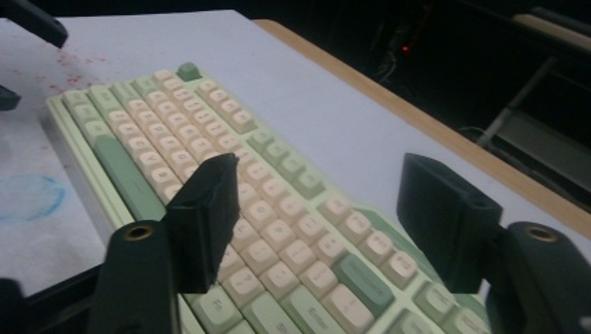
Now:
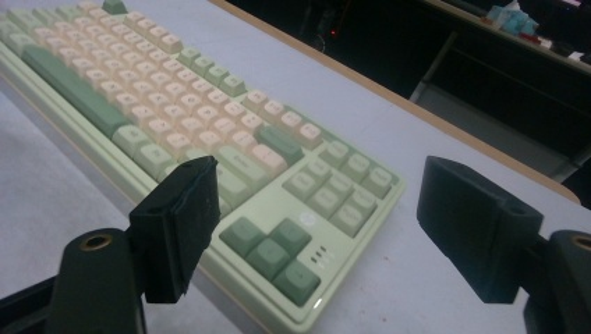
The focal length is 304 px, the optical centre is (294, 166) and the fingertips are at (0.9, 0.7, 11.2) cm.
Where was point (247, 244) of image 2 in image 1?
out of view
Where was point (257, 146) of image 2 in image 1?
[337, 289]
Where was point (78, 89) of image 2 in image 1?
[137, 192]
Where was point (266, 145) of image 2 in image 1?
[348, 287]
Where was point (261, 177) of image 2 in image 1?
out of view
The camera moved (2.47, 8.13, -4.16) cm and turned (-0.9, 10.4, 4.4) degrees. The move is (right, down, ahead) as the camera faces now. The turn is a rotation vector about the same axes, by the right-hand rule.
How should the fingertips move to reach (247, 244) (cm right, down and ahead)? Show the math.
Same point in image 1: out of view, so can't triangulate
Depth by eye ≈ 16.1 cm
Right of the camera = (x − centre x) × depth ÷ focal length = (247 − 294) × 16.1 ÷ 304 = -2.5 cm
Down from the camera = (y − centre y) × depth ÷ focal length = (244 − 166) × 16.1 ÷ 304 = 4.1 cm
From the fingertips = (right, down, depth) − fingertips = (-2.5, 4.1, 16.1) − (0.9, 0.7, 11.2) = (-3.4, 3.4, 4.9) cm
Would the fingertips close on that exact spot? no
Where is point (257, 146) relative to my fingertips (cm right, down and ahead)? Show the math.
Same point in image 1: (337, 289)
Lens distortion: small
Without the rotation = (337, 289) rotated by (0.9, -10.4, -4.4) degrees = (290, 281)
Parallax in y = 281 − 146 = 135 px
Pixels from centre = 281 − 166 = 115 px
Depth = (focal length × move down − pixels from centre × move ahead) ÷ parallax = (304 × 8.13 − 115 × (-4.16)) ÷ 135 = (2471.52 − (-478.4)) ÷ 135 = 2949.92 ÷ 135 = 21.9 cm
Right of the camera = (x − centre x) × depth ÷ focal length = (257 − 294) × 21.9 ÷ 304 = -2.7 cm
Down from the camera = (y − centre y) × depth ÷ focal length = (146 − 166) × 21.9 ÷ 304 = -1.4 cm
From the fingertips = (right, down, depth) − fingertips = (-2.7, -1.4, 21.9) − (0.9, 0.7, 11.2) = (-3.6, -2.1, 10.7) cm
Would the fingertips close on that exact spot? no
